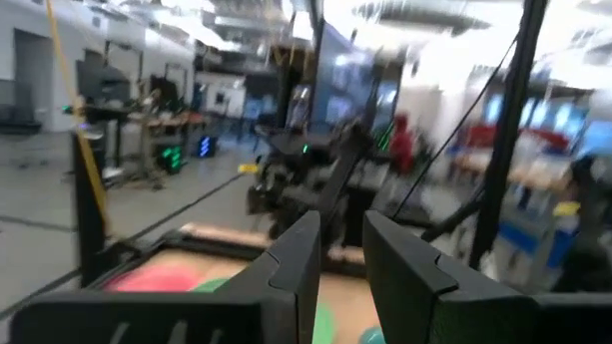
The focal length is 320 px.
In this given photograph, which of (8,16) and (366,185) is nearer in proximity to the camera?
(366,185)

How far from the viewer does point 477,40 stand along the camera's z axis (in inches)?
176.75

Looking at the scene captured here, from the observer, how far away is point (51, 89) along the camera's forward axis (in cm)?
529.5

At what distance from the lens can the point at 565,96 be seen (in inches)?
166.66

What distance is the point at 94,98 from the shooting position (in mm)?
4169

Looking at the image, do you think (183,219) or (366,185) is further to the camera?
(183,219)

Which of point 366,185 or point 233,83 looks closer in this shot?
point 366,185

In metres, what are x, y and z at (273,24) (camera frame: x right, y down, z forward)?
(-0.551, -2.478, 5.449)

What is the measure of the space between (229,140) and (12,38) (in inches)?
135.51

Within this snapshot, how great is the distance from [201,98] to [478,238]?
5.71 m

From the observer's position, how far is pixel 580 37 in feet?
13.51

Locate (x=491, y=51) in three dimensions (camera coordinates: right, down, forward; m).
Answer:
(2.620, -1.704, 4.495)

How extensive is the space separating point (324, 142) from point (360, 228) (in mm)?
580

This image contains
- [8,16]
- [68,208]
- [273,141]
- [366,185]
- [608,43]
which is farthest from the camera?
[8,16]

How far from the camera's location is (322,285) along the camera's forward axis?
698mm

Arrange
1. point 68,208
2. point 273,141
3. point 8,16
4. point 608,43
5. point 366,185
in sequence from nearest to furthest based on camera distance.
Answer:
point 273,141 < point 366,185 < point 68,208 < point 608,43 < point 8,16

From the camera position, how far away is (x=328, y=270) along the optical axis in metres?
0.76

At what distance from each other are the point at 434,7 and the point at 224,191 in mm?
3981

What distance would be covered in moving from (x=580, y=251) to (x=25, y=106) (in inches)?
256.27

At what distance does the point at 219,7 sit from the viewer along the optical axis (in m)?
5.43

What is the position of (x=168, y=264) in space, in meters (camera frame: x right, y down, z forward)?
(-0.297, 0.200, 0.698)

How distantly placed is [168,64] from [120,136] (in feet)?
5.26

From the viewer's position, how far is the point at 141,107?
466.7cm
